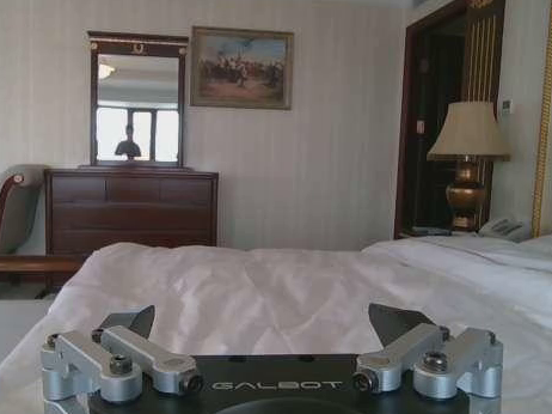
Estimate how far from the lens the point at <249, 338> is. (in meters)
about 0.863 m
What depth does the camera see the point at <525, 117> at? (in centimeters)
about 267.4 cm
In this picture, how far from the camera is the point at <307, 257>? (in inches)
about 65.2 in
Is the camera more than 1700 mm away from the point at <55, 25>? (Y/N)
Y
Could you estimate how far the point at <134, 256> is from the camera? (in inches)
about 60.4 in
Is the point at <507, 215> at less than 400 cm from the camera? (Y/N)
Y
